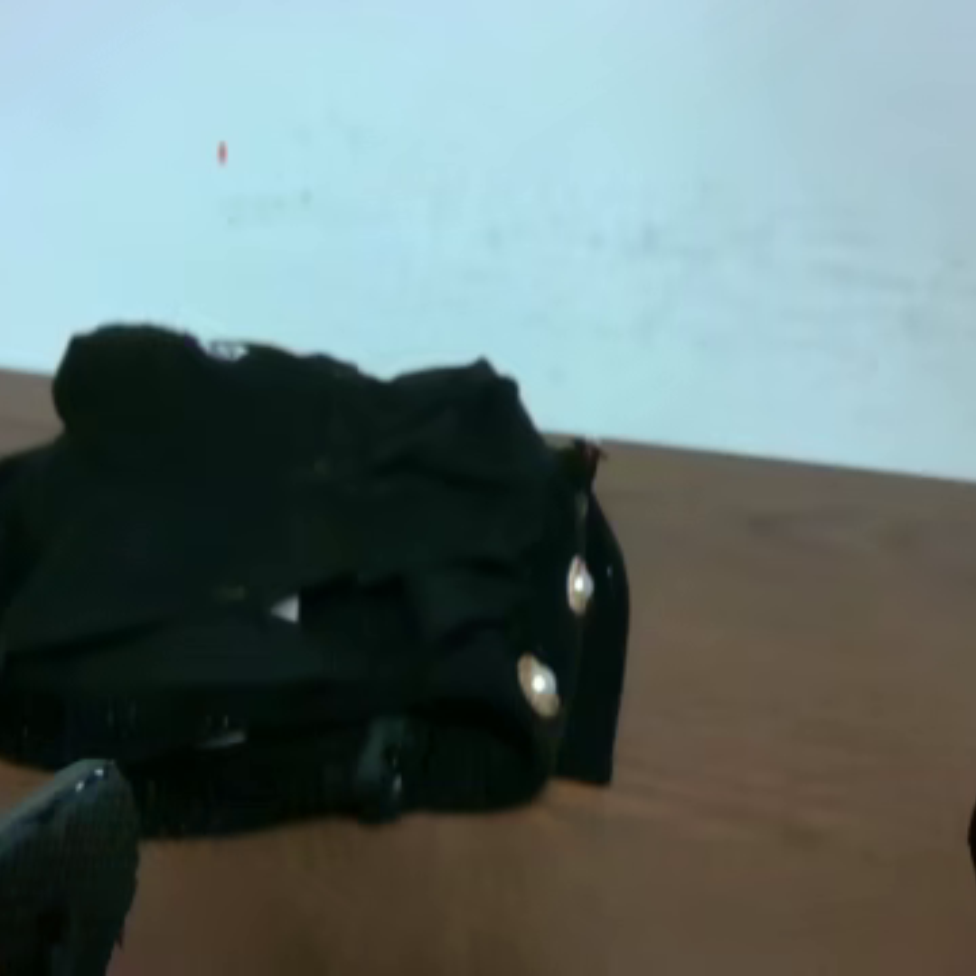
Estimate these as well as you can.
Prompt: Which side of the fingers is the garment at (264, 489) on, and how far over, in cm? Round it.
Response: Just about 11 centimeters to the left.

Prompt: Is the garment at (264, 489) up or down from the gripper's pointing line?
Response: The gripper should go down.

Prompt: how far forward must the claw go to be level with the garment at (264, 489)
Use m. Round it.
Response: Looks like 0.26 meters.

